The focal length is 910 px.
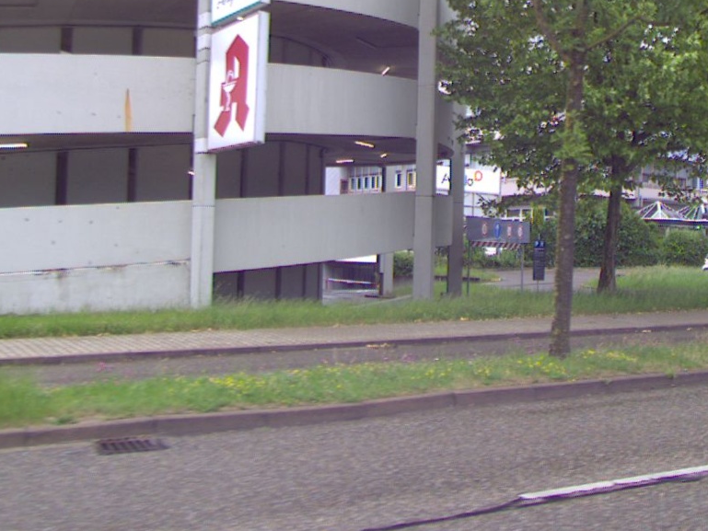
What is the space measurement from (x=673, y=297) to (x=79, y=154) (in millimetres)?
14853

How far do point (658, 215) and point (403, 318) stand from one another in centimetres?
5138

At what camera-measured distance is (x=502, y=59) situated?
21875 mm

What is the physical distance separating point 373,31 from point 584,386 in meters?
18.3

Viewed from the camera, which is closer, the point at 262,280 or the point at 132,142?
the point at 132,142

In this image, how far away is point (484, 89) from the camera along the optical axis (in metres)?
23.9

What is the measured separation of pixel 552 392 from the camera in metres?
9.53

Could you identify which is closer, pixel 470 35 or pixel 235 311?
pixel 235 311

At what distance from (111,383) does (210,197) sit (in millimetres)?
10478

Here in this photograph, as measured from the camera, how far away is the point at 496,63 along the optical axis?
72.0 ft

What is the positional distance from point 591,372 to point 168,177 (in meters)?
15.7

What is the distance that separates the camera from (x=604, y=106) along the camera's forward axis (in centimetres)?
1856

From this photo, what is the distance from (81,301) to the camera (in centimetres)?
1813

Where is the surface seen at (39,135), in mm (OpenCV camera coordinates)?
(-6886, -2761, 20367)

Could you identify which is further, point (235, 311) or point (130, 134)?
point (130, 134)

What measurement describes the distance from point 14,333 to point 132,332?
1.75 m

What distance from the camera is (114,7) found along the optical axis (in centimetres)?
2150

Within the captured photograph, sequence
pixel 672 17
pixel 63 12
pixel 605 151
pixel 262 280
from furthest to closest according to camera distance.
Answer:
pixel 262 280 → pixel 605 151 → pixel 63 12 → pixel 672 17

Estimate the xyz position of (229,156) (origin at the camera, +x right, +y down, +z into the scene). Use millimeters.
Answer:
(-3334, -2852, 24824)

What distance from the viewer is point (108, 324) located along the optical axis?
15812 mm

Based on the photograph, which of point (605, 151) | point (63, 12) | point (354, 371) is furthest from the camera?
point (605, 151)

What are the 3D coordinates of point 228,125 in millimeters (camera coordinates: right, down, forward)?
(-2387, -2596, 17562)

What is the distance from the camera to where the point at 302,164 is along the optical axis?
2803 cm
